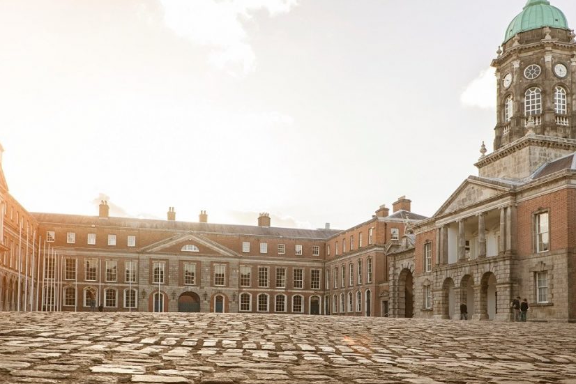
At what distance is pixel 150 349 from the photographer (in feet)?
27.3

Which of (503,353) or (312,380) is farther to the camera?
(503,353)

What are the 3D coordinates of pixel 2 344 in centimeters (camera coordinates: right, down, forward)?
(-344, 184, 803)

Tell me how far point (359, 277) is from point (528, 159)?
1086 inches

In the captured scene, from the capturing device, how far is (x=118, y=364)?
6.42m

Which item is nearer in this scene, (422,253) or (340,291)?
(422,253)

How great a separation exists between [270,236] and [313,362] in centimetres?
7066

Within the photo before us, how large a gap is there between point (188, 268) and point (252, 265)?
7363 millimetres

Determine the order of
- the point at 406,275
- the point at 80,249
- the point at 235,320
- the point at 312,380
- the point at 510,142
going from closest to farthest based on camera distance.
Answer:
the point at 312,380 → the point at 235,320 → the point at 510,142 → the point at 406,275 → the point at 80,249

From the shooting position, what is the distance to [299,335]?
13.0m

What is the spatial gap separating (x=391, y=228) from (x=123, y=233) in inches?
1157

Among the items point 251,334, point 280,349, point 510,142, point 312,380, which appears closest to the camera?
point 312,380

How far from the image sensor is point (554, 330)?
64.7 ft

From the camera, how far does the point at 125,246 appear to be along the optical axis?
2871 inches

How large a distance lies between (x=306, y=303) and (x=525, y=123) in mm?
39440

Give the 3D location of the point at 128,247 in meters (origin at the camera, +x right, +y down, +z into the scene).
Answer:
(-17.41, 6.03, 73.11)

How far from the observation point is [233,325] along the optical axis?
53.7ft

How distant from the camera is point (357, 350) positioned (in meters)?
9.62

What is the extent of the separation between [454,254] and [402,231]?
17078 millimetres

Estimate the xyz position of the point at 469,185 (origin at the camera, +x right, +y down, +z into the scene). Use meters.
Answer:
(11.95, -0.41, 44.38)

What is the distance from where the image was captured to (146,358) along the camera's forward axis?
716 centimetres

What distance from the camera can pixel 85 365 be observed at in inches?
244

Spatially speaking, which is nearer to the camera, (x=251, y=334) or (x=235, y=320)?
(x=251, y=334)
